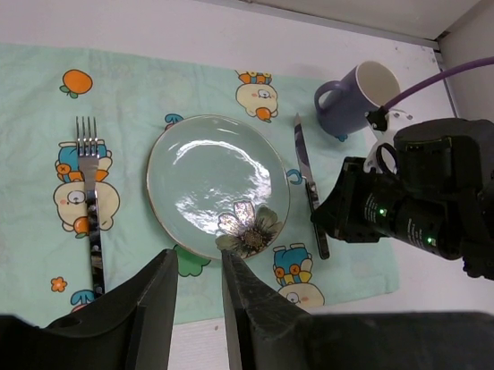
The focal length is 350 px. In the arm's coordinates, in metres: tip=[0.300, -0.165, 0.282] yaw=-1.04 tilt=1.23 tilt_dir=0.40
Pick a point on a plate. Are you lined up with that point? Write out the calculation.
Plate: at (219, 192)
Going straight down, the gripper lands at: (123, 304)
Gap right in the image ≈ 0.112 m
Gap up in the image ≈ 0.146 m
Image right, in the arm's axes = (cos(yaw), sin(yaw)) = (cos(-1.04), sin(-1.04)) = (0.506, -0.862)
Image up, in the arm's axes = (-sin(yaw), cos(yaw)) = (0.862, 0.506)
Move = gap right * image right + gap up * image up = 0.112 * (0.506, -0.862) + 0.146 * (0.862, 0.506) = (0.183, -0.023) m
New position = tip + move = (0.300, -0.165) + (0.183, -0.023) = (0.483, -0.188) m
Length of the move = sqrt(0.183^2 + (-0.023)^2) = 0.184 m
Lined up (within 0.02 m)? 0.184 >= 0.02, so no
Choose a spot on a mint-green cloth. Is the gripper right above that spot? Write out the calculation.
Mint-green cloth: at (32, 274)
Going straight down, the gripper lands at: (123, 304)
Gap right in the image ≈ -0.095 m
Gap up in the image ≈ 0.027 m
Image right, in the arm's axes = (cos(yaw), sin(yaw)) = (cos(-1.04), sin(-1.04)) = (0.506, -0.862)
Image up, in the arm's axes = (-sin(yaw), cos(yaw)) = (0.862, 0.506)
Move = gap right * image right + gap up * image up = -0.095 * (0.506, -0.862) + 0.027 * (0.862, 0.506) = (-0.025, 0.096) m
New position = tip + move = (0.300, -0.165) + (-0.025, 0.096) = (0.275, -0.069) m
Length of the move = sqrt((-0.025)^2 + 0.096^2) = 0.099 m
Lined up (within 0.02 m)? 0.099 >= 0.02, so no
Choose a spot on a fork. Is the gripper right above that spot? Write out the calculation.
Fork: at (88, 152)
Going straight down, the gripper lands at: (123, 304)
Gap right in the image ≈ -0.056 m
Gap up in the image ≈ 0.174 m
Image right, in the arm's axes = (cos(yaw), sin(yaw)) = (cos(-1.04), sin(-1.04)) = (0.506, -0.862)
Image up, in the arm's axes = (-sin(yaw), cos(yaw)) = (0.862, 0.506)
Move = gap right * image right + gap up * image up = -0.056 * (0.506, -0.862) + 0.174 * (0.862, 0.506) = (0.122, 0.136) m
New position = tip + move = (0.300, -0.165) + (0.122, 0.136) = (0.422, -0.029) m
Length of the move = sqrt(0.122^2 + 0.136^2) = 0.183 m
Lined up (within 0.02 m)? 0.183 >= 0.02, so no
